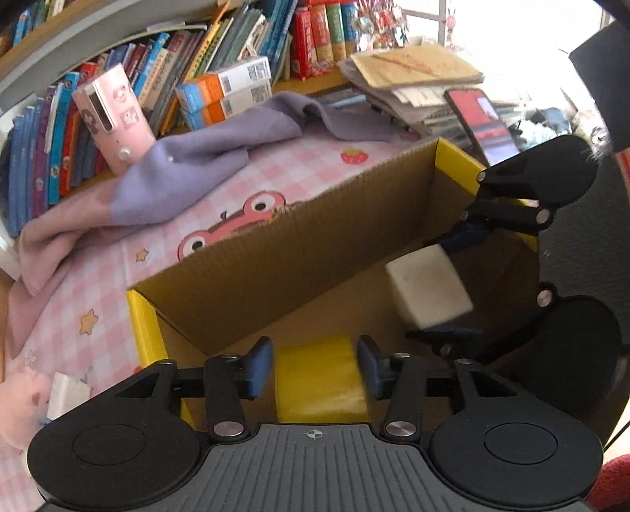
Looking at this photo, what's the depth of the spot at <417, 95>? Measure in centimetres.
31.8 cm from the camera.
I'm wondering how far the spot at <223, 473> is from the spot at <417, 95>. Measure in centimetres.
Around 41.2 cm.
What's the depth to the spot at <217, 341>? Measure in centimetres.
22.8 cm from the camera.
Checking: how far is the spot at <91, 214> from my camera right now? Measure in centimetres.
It's roughly 28.3 cm from the lens.
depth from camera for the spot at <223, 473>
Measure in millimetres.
Roughly 45 mm from the viewpoint.
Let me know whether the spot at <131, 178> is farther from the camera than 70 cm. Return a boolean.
False
